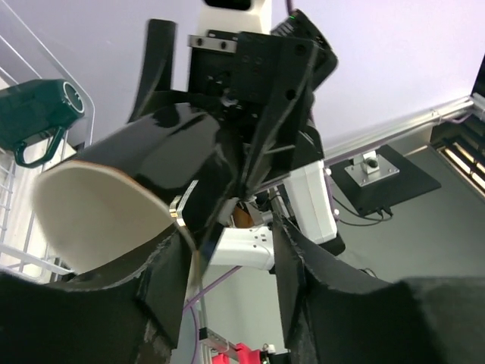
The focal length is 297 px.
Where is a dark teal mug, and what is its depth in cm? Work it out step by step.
Pixel: (38, 110)
Edges: (42, 79), (42, 164)
Apparent size = 164 - 79 = 85 px
Real size: about 11.7 cm
Distance from the camera = focal length * real size / apparent size = 297 * 11.7 / 85 = 40.9 cm
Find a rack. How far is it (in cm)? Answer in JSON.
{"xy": [15, 189], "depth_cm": 42.0}
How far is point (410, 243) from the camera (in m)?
2.68
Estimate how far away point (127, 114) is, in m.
0.63
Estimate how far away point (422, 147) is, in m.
3.37
